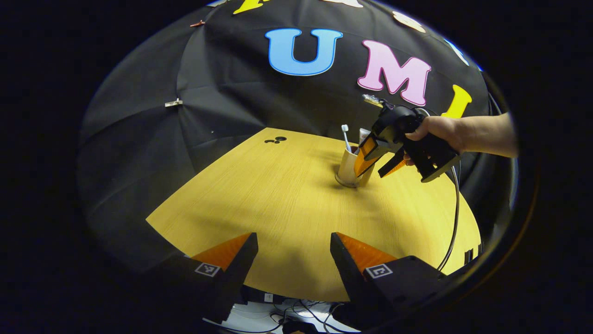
depth at the coaster near (346, 182): 16.8 inches
point (408, 143) or point (321, 226) in front: point (408, 143)
range to point (343, 221): 12.2 inches
viewer distance to point (274, 106): 27.5 inches
point (250, 151) depth: 21.7 inches
depth difference (point (310, 154) farther than point (326, 234)): 12.1 inches
est. distance point (310, 154) to the coaster near (346, 182): 8.6 inches
